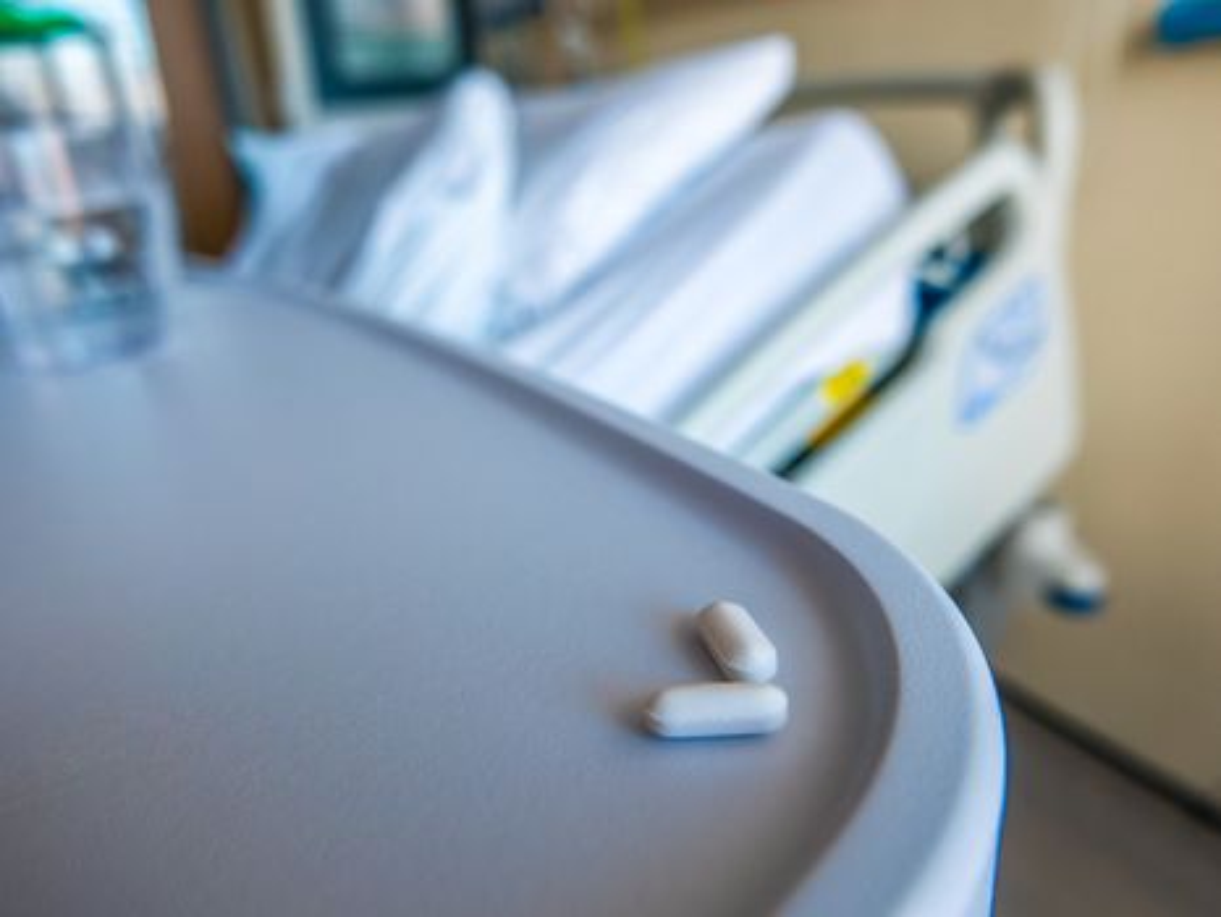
Can you tell how far the surface at x=826, y=543 is from the camera? Roughly is fine. Looking through the camera, the surface at x=826, y=543 is about 0.9 m away.
Can you tell how far the surface at x=64, y=237 is from the camera? Roughly is fine. Looking through the camera, the surface at x=64, y=237 is about 1.7 m away.
Can you tell how far the white pillow at x=632, y=163 is from the camera? Roughly is fine. Looking through the camera, the white pillow at x=632, y=163 is about 1.6 m away.
Can you tell how far the surface at x=593, y=774 is from the camera? Roughly is fine. Looking through the camera, the surface at x=593, y=774 is about 0.8 m away.
Can you tell how far the surface at x=609, y=373 is from the camera? Roughly is fine. Looking through the camera, the surface at x=609, y=373 is about 1.4 m away.
What's the spatial distance between the white pillow at x=632, y=163 and the surface at x=609, y=373? Roughly is fine. In the real scene, the white pillow at x=632, y=163 and the surface at x=609, y=373 are separated by 0.3 m, point to point.
How far is the surface at x=64, y=237 located from the surface at x=826, y=543? Roughly is fine. The Euclidean distance from the surface at x=64, y=237 to the surface at x=826, y=543 measures 1.3 m.
